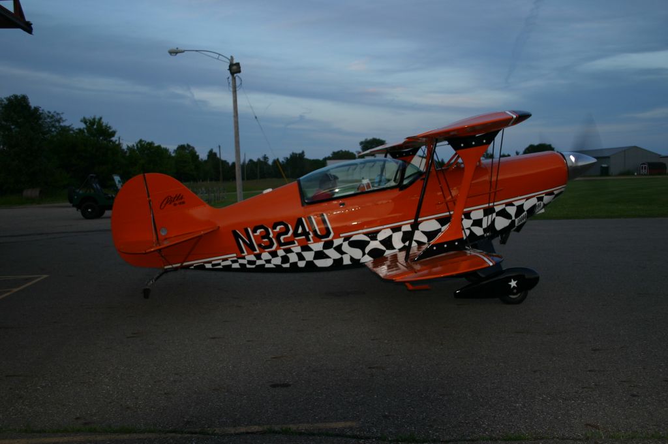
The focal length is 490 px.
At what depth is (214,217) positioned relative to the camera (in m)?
7.03

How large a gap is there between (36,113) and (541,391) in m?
78.0

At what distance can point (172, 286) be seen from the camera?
329 inches

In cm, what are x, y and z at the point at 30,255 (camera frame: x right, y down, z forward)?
(-760, 84, 1234)

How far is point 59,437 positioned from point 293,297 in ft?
13.7

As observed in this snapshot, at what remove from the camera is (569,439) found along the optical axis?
10.6ft

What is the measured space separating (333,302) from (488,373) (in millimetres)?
3029

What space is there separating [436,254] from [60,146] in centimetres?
7061

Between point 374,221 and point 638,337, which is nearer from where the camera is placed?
point 638,337

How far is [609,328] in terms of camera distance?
213 inches

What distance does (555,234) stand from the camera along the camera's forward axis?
43.1 feet

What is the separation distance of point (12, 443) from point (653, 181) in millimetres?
45737

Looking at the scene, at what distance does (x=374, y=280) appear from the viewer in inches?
329

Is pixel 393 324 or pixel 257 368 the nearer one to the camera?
pixel 257 368

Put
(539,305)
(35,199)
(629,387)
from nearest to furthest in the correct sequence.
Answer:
(629,387) < (539,305) < (35,199)

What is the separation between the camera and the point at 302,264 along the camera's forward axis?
22.8ft

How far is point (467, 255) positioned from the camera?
20.8ft

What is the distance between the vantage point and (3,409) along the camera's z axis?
3873mm

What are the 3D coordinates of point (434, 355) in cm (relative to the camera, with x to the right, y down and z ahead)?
(99, 130, 481)

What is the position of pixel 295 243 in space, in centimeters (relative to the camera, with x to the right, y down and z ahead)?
(-53, 31, 689)

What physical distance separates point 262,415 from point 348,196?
3.77 m

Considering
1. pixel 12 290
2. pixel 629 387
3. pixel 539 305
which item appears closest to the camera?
pixel 629 387

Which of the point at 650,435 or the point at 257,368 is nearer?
the point at 650,435
